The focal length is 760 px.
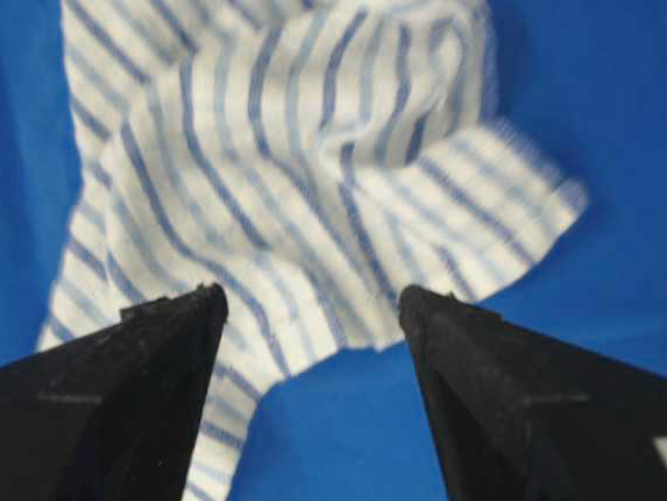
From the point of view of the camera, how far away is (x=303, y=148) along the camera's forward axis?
0.288 meters

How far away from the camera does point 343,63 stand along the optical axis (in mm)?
288

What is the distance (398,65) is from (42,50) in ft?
0.450

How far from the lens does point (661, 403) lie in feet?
0.274

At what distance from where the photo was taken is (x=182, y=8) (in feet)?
0.963

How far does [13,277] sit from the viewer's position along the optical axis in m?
0.290

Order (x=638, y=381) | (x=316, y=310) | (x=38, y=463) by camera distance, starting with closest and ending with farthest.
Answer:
(x=38, y=463) < (x=638, y=381) < (x=316, y=310)

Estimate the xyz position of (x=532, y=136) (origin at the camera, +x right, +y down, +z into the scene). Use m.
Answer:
(0.075, -0.043, 0.289)

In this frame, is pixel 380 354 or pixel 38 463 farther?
pixel 380 354

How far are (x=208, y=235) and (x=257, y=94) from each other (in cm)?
5.7

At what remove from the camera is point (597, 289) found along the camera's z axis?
28.4 cm

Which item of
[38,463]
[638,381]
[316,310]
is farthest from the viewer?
[316,310]

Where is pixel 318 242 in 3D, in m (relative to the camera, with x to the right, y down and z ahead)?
(-0.006, -0.003, 0.284)

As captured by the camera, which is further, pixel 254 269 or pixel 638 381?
pixel 254 269

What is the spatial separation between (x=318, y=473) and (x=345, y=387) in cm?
3.4

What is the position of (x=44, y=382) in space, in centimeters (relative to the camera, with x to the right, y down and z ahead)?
(-3.4, 1.6, 8.8)

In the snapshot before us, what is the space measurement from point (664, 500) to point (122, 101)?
26.4 cm

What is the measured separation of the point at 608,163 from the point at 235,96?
0.143 m

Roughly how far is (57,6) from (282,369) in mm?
166

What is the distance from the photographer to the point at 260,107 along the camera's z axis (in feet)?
0.955

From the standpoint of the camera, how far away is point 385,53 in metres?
0.288

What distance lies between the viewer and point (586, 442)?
75mm
